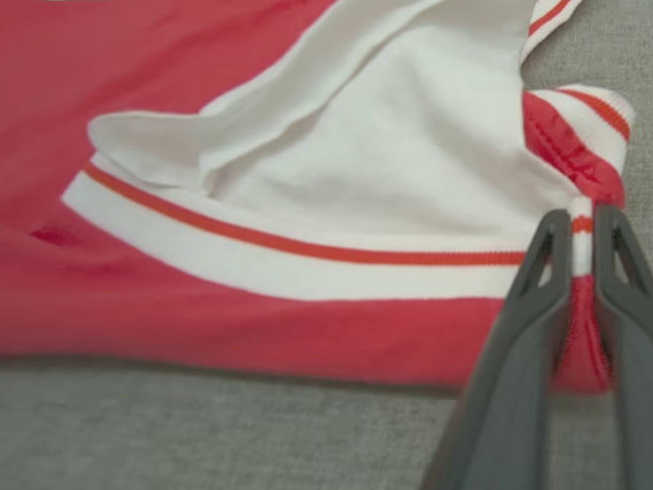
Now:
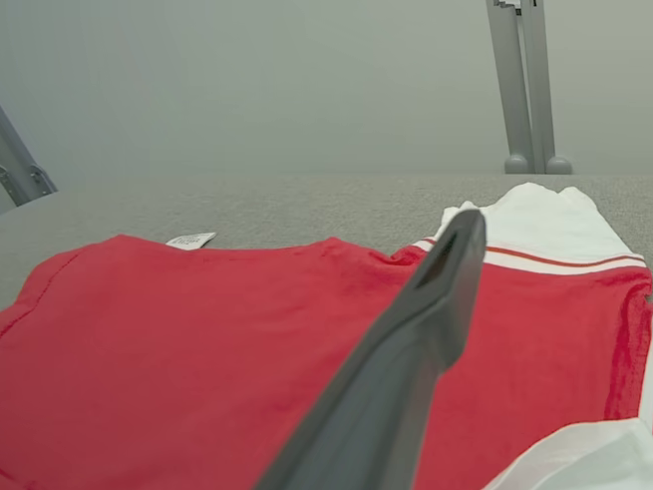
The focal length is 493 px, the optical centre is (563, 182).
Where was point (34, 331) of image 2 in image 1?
out of view
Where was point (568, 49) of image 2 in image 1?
out of view
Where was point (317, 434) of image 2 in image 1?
on the gripper
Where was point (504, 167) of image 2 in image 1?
out of view
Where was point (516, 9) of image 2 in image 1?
out of view
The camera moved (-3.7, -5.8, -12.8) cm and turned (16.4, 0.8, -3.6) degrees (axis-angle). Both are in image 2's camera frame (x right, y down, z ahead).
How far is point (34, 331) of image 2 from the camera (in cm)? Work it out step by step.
Match in image 1: out of view, so can't triangulate
Depth ≈ 29.8 cm
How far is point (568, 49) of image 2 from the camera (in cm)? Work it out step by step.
Match in image 1: out of view, so can't triangulate
Depth ≈ 68.2 cm
